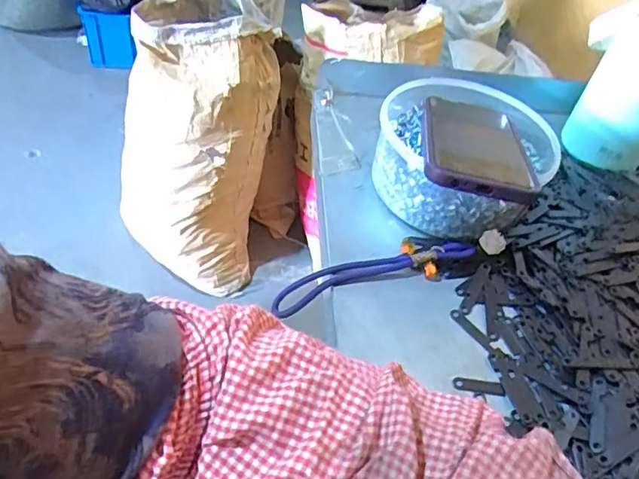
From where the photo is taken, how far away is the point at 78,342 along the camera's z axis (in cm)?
22.3

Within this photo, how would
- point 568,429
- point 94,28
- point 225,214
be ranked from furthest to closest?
1. point 94,28
2. point 225,214
3. point 568,429

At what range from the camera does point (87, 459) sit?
225mm

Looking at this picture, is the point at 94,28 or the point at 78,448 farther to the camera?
the point at 94,28

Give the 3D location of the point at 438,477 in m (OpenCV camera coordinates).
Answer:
(0.053, 0.107, 0.248)

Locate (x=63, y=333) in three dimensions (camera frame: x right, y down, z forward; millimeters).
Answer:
(-102, 37, 220)

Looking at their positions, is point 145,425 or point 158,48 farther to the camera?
point 158,48

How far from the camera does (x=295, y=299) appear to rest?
1.353 feet

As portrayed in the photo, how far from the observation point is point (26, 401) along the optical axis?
8.05 inches

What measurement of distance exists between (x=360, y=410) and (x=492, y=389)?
13.7 centimetres

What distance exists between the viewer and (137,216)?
145.3 cm

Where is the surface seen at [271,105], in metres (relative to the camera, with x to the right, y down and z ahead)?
(-0.112, -0.314, 1.286)

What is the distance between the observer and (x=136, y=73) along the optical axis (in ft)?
4.176

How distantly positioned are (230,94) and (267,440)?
1.010 m

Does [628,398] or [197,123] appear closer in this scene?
[628,398]

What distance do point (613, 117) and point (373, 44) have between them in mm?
749

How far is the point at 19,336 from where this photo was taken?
20.6 centimetres

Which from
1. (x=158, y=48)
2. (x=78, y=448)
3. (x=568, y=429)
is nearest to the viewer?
(x=78, y=448)

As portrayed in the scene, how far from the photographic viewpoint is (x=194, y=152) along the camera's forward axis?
1192 millimetres

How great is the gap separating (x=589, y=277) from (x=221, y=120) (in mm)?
905

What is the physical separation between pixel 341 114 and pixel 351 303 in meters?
0.237

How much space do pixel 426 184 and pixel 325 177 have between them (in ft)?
0.322

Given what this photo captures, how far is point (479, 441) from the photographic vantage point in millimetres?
250
